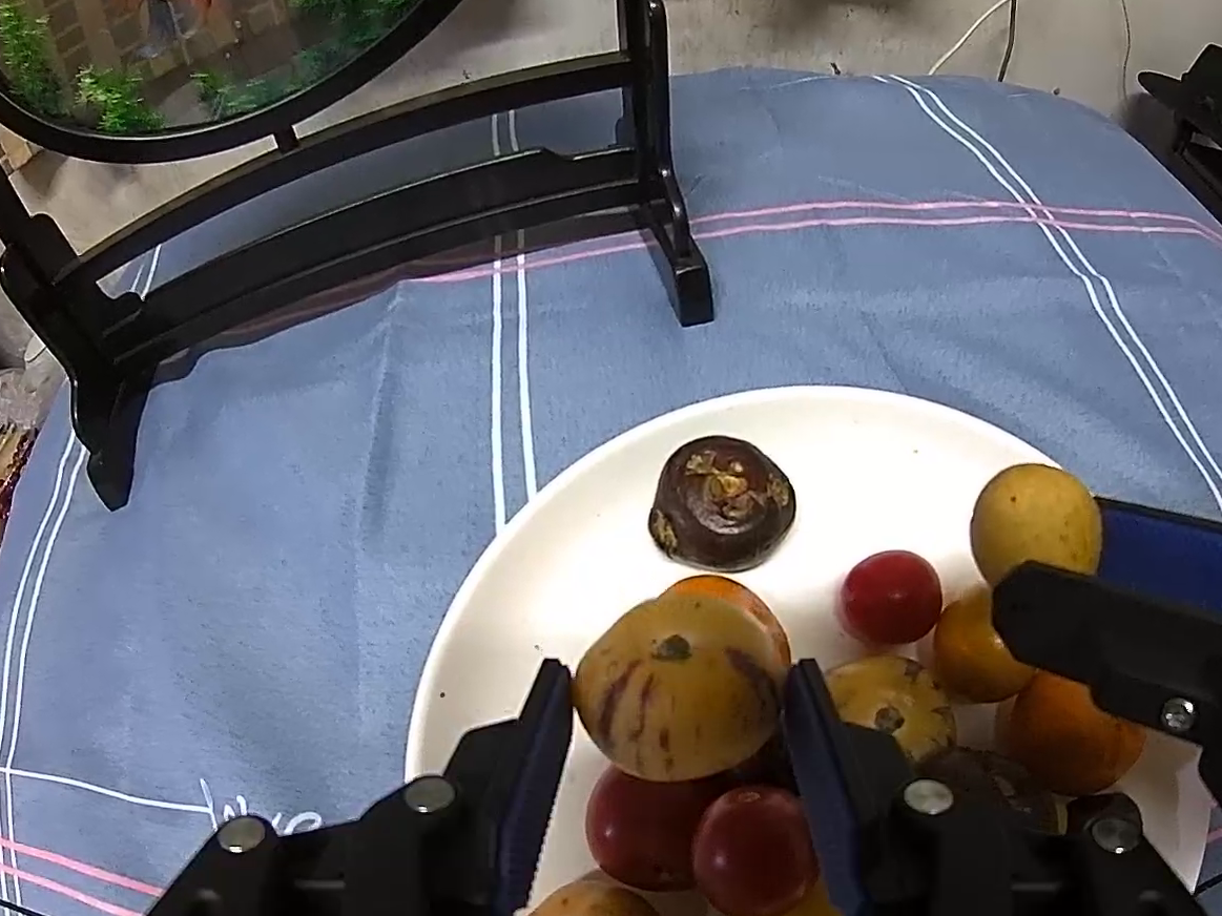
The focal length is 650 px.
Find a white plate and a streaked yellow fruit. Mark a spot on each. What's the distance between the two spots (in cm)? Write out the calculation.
White plate: pixel (572, 558), depth ≈ 20.9 cm
Streaked yellow fruit: pixel (682, 689), depth ≈ 11.0 cm
Offset across the image ≈ 3.8 cm
Depth offset = 20.9 - 11.0 = 9.9 cm
Distance = sqrt(offset across the image^2 + depth offset^2) = sqrt(3.8^2 + 9.9^2) = 10.6 cm
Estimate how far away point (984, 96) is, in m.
0.396
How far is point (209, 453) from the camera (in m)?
0.266
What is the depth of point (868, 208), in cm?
32.1
